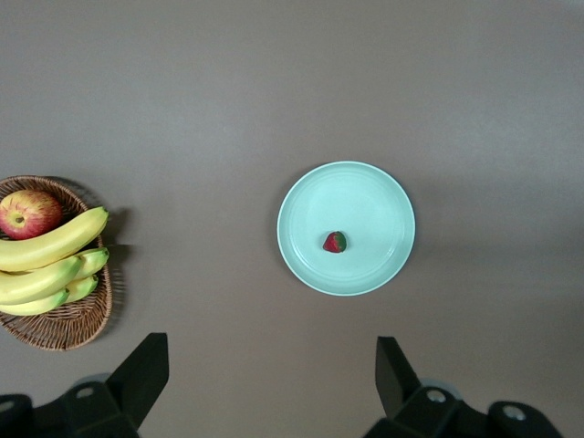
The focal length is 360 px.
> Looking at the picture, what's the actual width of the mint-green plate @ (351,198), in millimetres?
198 mm
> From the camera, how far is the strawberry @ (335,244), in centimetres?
50.4 cm
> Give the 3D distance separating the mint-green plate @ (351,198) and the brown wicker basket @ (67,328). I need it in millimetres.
504 mm
